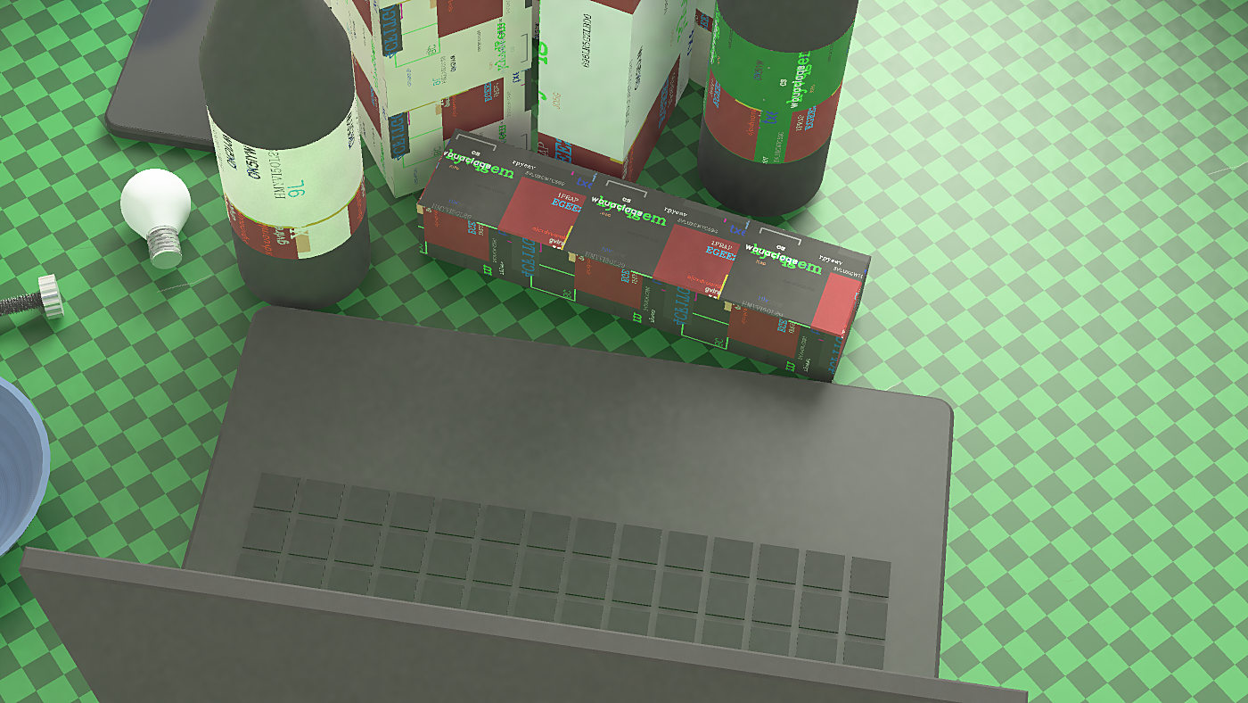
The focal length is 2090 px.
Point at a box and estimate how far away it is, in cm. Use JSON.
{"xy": [642, 254], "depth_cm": 90.3}
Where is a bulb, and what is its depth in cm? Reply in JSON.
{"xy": [157, 213], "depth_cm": 92.1}
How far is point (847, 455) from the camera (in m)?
0.884
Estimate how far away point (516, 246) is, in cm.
91.4
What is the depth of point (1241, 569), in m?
0.876
